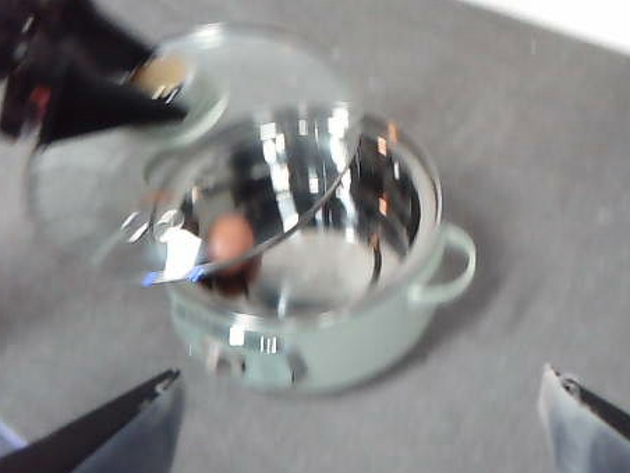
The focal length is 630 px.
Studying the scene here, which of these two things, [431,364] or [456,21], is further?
[456,21]

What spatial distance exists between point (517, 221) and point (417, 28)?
13.35 inches

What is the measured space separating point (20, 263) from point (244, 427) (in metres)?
0.305

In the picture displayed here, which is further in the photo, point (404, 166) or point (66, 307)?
point (66, 307)

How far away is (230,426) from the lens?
540 mm

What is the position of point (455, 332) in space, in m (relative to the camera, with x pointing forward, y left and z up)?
(0.567, -0.129, -0.089)

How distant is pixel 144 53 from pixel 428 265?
0.282 meters

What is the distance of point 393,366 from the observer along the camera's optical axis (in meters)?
0.555

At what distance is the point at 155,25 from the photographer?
0.896m

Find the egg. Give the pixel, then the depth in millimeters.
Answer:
(232, 237), 548 millimeters

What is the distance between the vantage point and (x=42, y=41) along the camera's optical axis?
440 mm

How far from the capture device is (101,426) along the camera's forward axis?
101mm

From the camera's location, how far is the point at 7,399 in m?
0.581

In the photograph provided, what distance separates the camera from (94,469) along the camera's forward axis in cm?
9.3

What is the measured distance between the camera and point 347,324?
449mm

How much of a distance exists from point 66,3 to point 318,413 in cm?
36.7

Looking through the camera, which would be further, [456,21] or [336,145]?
[456,21]

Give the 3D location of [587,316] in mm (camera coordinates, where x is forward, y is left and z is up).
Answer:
(560, -252, -73)
